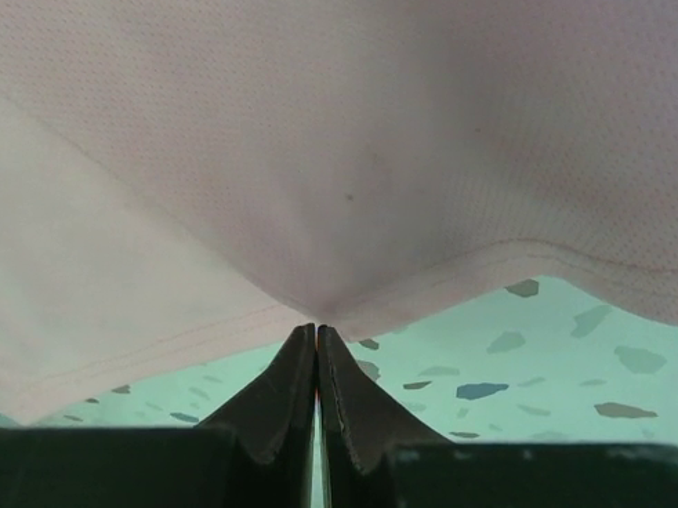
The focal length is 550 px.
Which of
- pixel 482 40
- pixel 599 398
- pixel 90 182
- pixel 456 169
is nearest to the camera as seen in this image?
pixel 482 40

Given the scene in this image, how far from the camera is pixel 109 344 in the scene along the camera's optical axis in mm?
215

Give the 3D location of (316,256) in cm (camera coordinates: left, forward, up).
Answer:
(0.6, 14.6, -0.1)

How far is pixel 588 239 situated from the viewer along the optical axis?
112 millimetres

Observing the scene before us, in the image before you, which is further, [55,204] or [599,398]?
[599,398]

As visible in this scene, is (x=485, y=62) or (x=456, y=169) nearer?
(x=485, y=62)

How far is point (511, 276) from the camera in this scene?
13.0 cm

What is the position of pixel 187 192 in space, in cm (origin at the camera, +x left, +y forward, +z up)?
(3.7, 13.0, 1.5)

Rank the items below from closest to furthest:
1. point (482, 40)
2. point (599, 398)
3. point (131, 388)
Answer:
point (482, 40), point (599, 398), point (131, 388)

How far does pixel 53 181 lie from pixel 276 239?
0.199 ft

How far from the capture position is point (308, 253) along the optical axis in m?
0.145

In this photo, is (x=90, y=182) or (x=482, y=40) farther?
(x=90, y=182)

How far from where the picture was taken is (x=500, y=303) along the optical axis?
0.510 ft

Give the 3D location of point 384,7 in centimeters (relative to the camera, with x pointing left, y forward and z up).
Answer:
(-0.7, 8.9, 4.0)

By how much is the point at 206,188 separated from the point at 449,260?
62 mm

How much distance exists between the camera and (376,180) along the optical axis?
12.1 centimetres

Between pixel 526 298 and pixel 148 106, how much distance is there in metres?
0.109

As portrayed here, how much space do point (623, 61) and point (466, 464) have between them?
76mm

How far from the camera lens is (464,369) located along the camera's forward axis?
192mm

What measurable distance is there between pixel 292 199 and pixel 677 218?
7.8 centimetres

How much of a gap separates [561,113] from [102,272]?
141mm

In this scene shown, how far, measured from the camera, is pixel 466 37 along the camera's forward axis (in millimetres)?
90

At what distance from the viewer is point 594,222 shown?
4.29 inches
